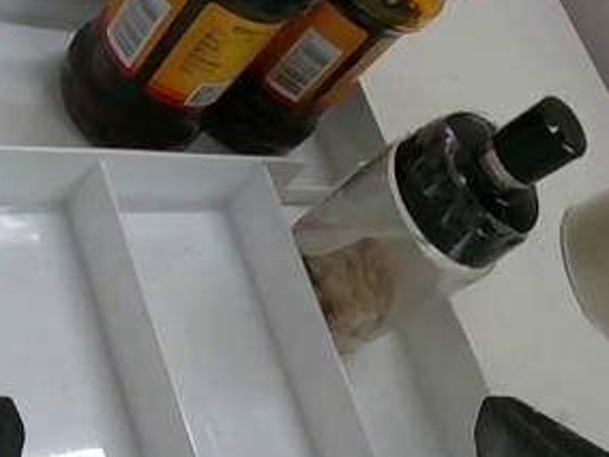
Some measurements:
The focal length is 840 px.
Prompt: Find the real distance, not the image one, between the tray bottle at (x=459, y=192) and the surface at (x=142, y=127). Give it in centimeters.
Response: ~13.1 centimetres

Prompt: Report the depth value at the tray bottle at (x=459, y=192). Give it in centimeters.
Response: 30.6 centimetres from the camera.

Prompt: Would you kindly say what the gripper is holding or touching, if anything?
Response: Nothing, as far as can be seen

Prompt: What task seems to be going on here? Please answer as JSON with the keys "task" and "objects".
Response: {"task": "placing or picking up bottles in a divided tray", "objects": ["bottles", "white divided tray"]}

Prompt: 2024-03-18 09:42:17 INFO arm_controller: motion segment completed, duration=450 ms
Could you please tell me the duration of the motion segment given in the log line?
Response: The motion segment's duration was 450 ms.

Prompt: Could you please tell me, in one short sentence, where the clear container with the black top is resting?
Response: It is leaning in a compartment at the right side of the white divided tray.

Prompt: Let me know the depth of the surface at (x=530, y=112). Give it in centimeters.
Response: 30.2 centimetres.

